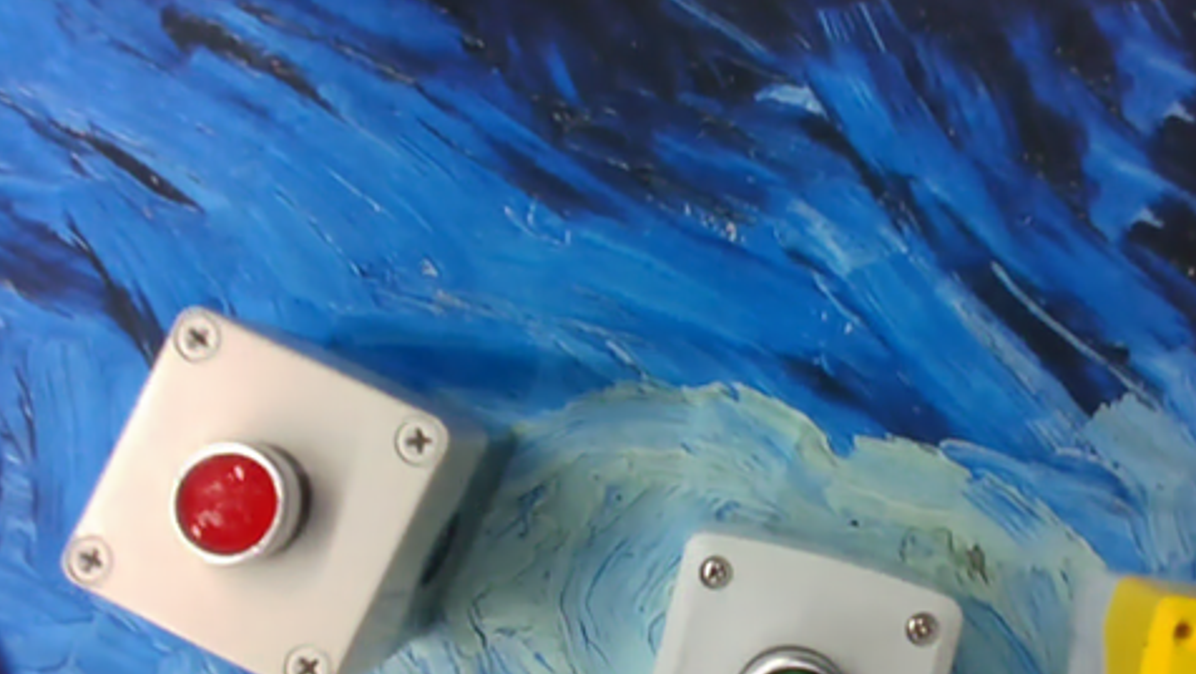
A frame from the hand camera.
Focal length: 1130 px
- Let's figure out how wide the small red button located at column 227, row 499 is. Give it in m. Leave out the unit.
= 0.024
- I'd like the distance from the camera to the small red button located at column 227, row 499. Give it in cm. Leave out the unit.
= 26.3
